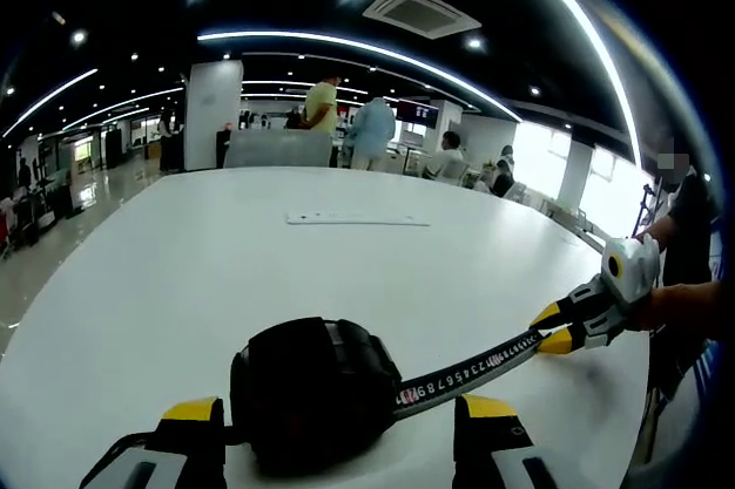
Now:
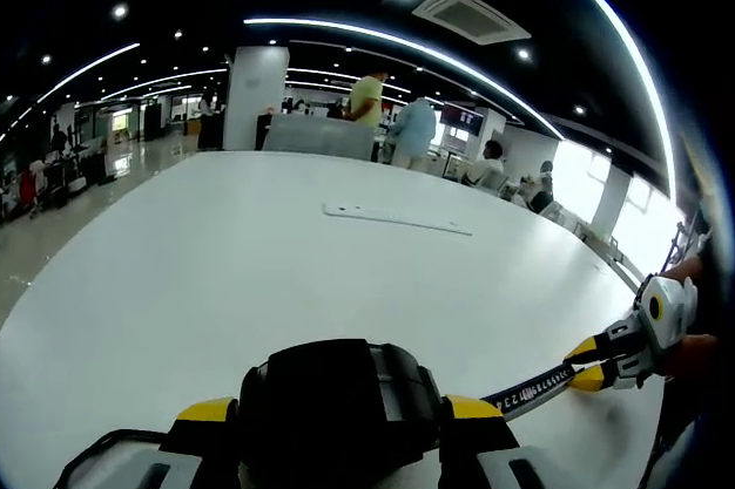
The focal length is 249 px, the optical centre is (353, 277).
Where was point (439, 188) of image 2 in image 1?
[399, 184]
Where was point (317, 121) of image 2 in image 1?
[275, 132]
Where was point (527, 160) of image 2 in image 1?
[487, 146]
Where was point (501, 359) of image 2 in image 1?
[470, 334]
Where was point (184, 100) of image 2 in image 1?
[143, 123]
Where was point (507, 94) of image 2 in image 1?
[461, 84]
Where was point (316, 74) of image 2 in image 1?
[271, 84]
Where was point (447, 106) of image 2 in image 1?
[402, 102]
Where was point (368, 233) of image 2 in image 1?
[331, 236]
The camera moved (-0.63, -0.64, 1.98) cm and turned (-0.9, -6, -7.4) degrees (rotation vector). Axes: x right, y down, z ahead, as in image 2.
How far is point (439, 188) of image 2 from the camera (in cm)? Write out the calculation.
Same point in image 1: (399, 184)
Lens distortion: too large to triangulate
Depth by eye ≈ 66.6 cm
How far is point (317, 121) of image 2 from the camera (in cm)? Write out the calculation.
Same point in image 1: (275, 132)
Lens distortion: too large to triangulate
Depth by eye ≈ 92.2 cm
